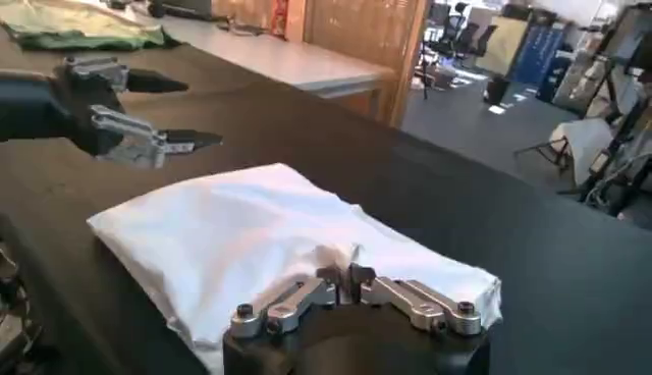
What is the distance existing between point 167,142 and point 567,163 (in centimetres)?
356.2

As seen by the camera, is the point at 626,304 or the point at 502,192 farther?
the point at 502,192

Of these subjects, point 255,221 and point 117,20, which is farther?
point 117,20

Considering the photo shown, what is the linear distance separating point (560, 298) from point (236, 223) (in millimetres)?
324

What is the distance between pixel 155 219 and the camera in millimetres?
290

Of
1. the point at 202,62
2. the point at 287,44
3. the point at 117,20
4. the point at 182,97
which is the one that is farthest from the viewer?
the point at 287,44

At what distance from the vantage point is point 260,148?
0.507 meters

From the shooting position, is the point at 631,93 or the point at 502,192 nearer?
the point at 502,192

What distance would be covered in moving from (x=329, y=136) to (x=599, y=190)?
208.9cm

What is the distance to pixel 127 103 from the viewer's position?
0.566m

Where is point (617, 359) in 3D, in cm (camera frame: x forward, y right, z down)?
(27.8, 24.4, 14.1)

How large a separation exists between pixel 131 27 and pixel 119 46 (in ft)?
0.825

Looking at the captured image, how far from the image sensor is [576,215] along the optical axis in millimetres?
477

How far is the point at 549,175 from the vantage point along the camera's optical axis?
279.4 centimetres

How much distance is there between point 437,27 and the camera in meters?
5.917

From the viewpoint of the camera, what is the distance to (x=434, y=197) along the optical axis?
461 millimetres

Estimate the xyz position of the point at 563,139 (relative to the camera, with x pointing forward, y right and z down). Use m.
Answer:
(2.942, 2.109, -0.468)

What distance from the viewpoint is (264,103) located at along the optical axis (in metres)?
0.678

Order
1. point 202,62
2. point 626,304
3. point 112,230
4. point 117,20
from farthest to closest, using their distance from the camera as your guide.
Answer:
point 117,20 → point 202,62 → point 626,304 → point 112,230

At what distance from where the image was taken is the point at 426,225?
1.311 feet

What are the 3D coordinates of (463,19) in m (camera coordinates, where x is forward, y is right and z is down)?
(5.896, 2.411, -3.070)

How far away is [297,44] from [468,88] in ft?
15.744

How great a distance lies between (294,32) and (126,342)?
1.631 meters
